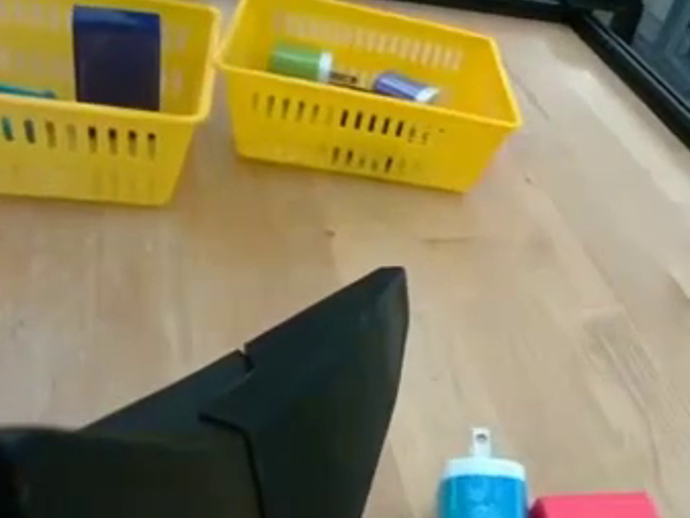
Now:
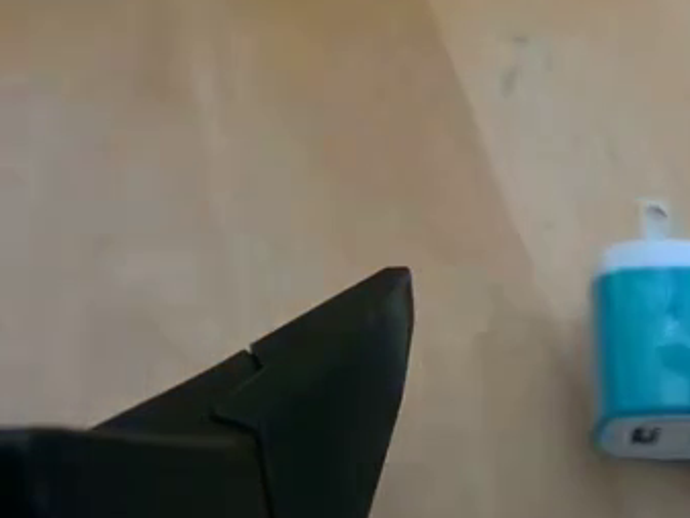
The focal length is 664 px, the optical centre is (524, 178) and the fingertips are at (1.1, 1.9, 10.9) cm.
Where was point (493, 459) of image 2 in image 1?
out of view
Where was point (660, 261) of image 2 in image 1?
[482, 471]
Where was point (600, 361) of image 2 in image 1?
out of view
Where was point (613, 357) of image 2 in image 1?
out of view
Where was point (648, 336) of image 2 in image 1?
out of view
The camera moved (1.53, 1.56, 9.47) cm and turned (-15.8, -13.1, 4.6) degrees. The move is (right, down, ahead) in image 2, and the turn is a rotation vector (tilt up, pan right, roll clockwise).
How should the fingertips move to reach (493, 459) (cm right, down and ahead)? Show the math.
Same point in image 1: out of view, so can't triangulate
Depth by eye ≈ 12.9 cm
Right of the camera = (x - centre x) × depth / focal length = (493 - 524) × 12.9 / 664 = -0.6 cm
Down from the camera = (y - centre y) × depth / focal length = (459 - 178) × 12.9 / 664 = 5.5 cm
Offset = (right, down, depth) - fingertips = (-0.6, 5.5, 12.9) - (1.1, 1.9, 10.9) = (-1.7, 3.6, 2.0) cm
Between the fingers? no
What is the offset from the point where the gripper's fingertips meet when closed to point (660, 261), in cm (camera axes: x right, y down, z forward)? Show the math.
Same point in image 1: (482, 471)
Lens distortion: small, but the shift is too small to rely on once the turn is undone
Depth by eye ≈ 12.9 cm
Right of the camera = (x - centre x) × depth / focal length = (660 - 524) × 12.9 / 664 = 2.6 cm
Down from the camera = (y - centre y) × depth / focal length = (261 - 178) × 12.9 / 664 = 1.6 cm
Offset = (right, down, depth) - fingertips = (2.6, 1.6, 12.9) - (1.1, 1.9, 10.9) = (1.5, -0.3, 2.0) cm
Between the fingers? no
